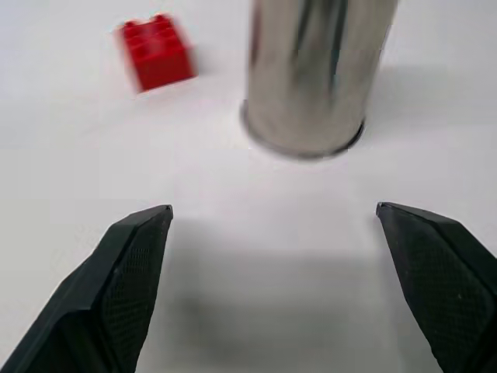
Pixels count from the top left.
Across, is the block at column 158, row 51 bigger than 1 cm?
Yes.

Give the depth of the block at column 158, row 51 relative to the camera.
15.0 cm.

